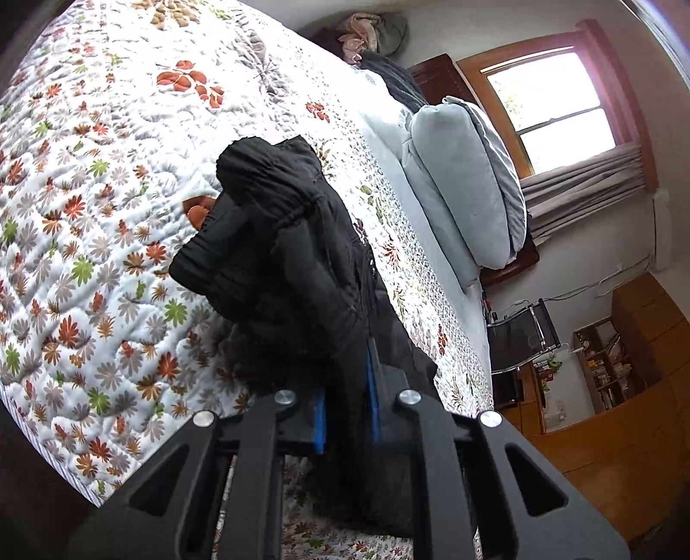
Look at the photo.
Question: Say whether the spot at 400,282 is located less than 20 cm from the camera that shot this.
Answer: no

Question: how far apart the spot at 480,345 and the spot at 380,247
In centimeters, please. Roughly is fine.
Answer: 86 cm

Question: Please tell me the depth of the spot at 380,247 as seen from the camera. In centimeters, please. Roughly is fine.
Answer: 47 cm

